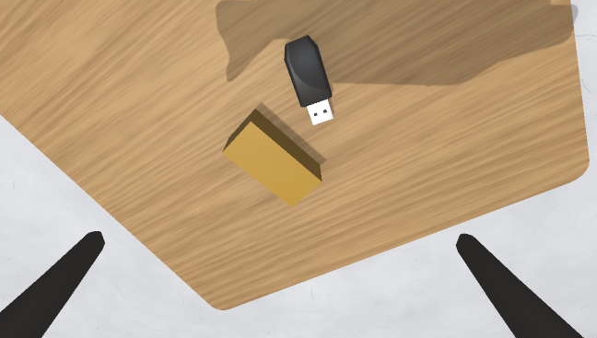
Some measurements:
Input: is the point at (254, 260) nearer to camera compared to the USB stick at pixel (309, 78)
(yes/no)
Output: No.
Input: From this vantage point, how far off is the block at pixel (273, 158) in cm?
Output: Around 16.7 cm.
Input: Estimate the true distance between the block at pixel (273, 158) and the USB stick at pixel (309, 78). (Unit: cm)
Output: Around 4.5 cm.
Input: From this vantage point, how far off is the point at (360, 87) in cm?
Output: Around 17.0 cm.
